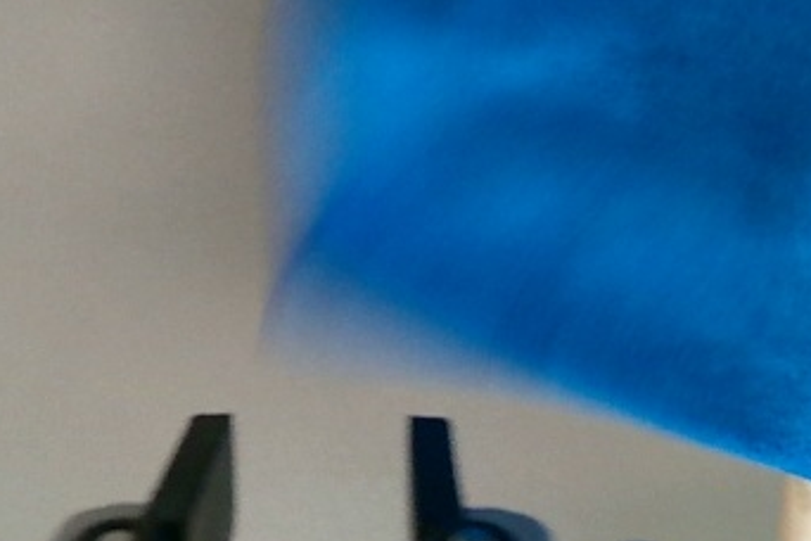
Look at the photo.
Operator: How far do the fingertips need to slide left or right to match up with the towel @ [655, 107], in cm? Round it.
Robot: For the towel: 7 centimeters right.
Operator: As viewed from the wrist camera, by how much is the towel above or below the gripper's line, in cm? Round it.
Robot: Moving 7 centimeters up aligns it.
